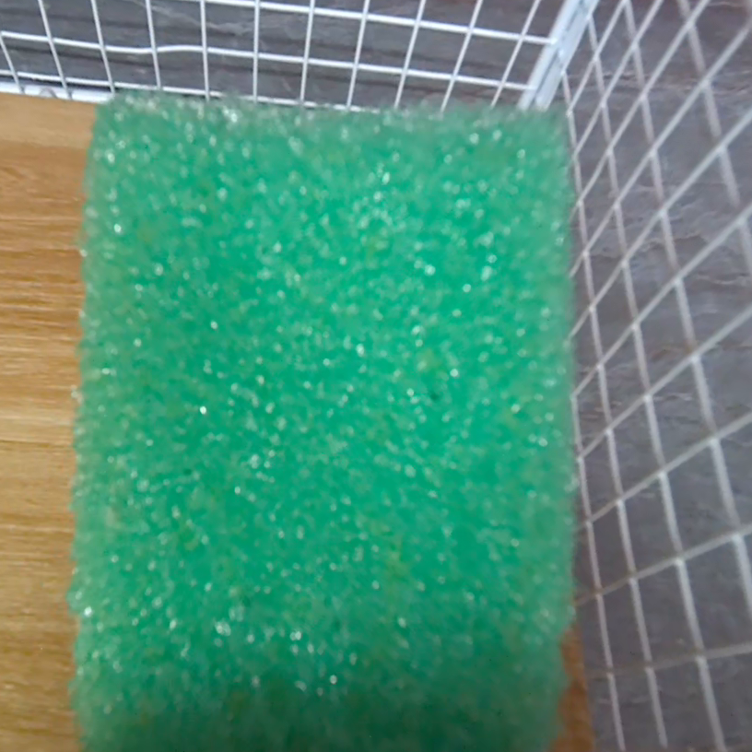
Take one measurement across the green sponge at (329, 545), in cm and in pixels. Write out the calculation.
Actual size ~ 6.4 cm
Edge pixels: (74, 542), (569, 548)
Apparent size = sqrt((569 - 74)**2 + (548 - 542)**2) = 495 px
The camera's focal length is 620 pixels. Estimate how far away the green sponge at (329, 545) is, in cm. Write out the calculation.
Depth = focal length * actual size / apparent size = 620 * 6.4 / 495 = 8.0 cm
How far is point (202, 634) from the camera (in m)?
0.078
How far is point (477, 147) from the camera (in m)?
0.081
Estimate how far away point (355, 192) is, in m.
0.081
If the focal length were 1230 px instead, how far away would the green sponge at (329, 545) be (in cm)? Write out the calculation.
Depth = focal length * actual size / apparent size = 1230 * 6.4 / 495 = 15.9 cm
